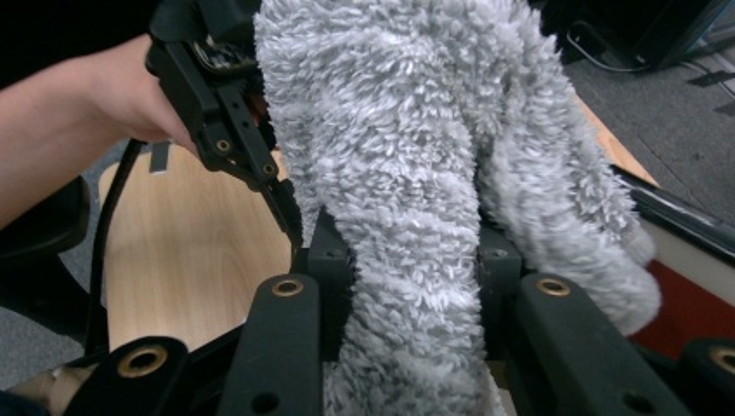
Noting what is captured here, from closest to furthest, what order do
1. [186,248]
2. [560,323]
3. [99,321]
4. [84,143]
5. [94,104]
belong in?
[560,323], [94,104], [84,143], [186,248], [99,321]

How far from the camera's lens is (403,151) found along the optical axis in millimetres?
75

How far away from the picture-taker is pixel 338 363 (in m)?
0.080

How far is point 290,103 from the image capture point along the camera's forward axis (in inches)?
3.28

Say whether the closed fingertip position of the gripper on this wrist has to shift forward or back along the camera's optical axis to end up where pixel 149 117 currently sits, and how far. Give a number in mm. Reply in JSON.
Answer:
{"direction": "forward", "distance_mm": 102}

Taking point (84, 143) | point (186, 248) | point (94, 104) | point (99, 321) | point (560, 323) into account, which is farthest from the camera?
point (99, 321)

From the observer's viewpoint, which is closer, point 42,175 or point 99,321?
point 42,175

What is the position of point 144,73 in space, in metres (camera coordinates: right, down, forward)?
(-0.123, -0.075, 0.208)

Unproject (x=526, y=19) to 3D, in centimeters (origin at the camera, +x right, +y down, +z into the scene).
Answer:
(3.1, -3.7, 7.3)

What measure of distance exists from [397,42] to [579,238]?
0.184 ft

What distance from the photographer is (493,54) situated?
0.073 m

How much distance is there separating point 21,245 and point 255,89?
0.258 meters

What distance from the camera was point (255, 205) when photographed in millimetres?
430

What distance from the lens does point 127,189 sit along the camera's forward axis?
0.449 m

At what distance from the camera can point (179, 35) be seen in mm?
169

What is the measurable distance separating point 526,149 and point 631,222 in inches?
1.12

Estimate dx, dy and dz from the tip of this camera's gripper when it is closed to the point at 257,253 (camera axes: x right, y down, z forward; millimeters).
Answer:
(-125, 43, 290)

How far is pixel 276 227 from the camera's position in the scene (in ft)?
1.363

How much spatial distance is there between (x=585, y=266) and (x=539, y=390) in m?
0.031

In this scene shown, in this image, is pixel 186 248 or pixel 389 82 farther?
pixel 186 248

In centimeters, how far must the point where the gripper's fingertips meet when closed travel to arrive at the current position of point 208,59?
12.6

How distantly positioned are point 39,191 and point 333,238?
31.1 cm

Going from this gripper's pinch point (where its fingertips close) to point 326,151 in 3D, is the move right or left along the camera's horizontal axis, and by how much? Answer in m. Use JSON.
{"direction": "left", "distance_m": 0.017}

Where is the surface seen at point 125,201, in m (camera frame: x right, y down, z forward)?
(-0.284, -0.007, 0.442)

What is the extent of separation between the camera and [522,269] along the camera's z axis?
84 mm

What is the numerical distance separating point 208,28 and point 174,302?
30.3cm
